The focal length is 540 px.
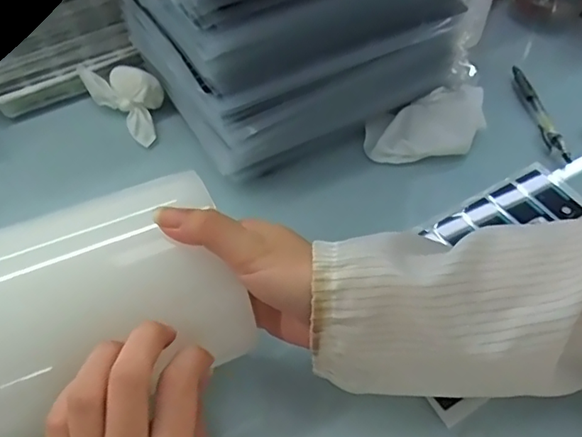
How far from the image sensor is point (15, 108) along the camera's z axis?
0.544 m

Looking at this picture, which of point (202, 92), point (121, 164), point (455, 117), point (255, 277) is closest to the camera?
point (255, 277)

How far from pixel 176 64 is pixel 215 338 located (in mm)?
245

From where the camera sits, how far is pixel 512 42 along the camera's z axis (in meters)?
0.693

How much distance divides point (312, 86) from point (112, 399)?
1.052 feet

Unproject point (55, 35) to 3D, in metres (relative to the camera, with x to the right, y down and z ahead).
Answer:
(-0.236, -0.183, 0.544)

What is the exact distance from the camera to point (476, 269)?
0.970 ft

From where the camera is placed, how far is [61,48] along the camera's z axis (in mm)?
543

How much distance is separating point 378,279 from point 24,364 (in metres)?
0.196

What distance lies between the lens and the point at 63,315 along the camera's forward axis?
12.03 inches

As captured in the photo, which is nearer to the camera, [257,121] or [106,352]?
[106,352]

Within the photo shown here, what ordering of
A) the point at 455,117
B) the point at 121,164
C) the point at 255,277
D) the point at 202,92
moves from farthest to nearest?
the point at 121,164, the point at 455,117, the point at 202,92, the point at 255,277

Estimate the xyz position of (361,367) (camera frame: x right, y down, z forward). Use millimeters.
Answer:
(39, 83, 303)

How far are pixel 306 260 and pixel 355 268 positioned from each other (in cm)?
2.6

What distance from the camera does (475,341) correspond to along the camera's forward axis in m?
0.282

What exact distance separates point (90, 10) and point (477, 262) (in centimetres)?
45.3

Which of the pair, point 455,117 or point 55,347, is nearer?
point 55,347

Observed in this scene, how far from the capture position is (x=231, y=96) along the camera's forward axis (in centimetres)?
43.0

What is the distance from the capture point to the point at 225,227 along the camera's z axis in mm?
291

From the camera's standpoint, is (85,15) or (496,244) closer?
(496,244)

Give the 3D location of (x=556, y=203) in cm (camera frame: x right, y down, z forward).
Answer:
(23.3, -1.3, 47.7)

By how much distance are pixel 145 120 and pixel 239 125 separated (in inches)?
5.49

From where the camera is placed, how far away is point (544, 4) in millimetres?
656
